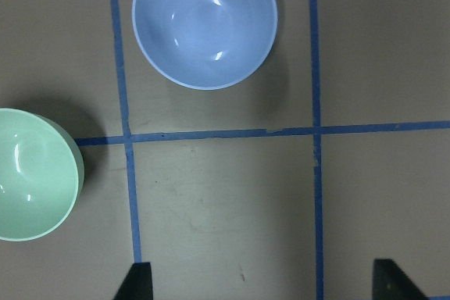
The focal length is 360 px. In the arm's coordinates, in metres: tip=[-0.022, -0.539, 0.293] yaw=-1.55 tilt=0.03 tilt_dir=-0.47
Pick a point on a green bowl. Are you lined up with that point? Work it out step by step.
Green bowl: at (30, 160)
Spot straight below the gripper: (240, 162)
Offset right in the image ≈ -0.266 m
Offset up in the image ≈ 0.010 m
Image right, in the arm's axes = (cos(yaw), sin(yaw)) = (cos(-1.55), sin(-1.55)) = (0.021, -1.000)
Image up, in the arm's axes = (-sin(yaw), cos(yaw)) = (1.000, 0.021)
Move = offset right × image right + offset up × image up = -0.266 × (0.021, -1.000) + 0.010 × (1.000, 0.021) = (0.004, 0.266) m
New position = tip + move = (-0.022, -0.539) + (0.004, 0.266) = (-0.018, -0.273) m
Distance to move = √(0.004² + 0.266²) = 0.266 m
Lined up (within 0.02 m)? 0.266 ≥ 0.02, so no
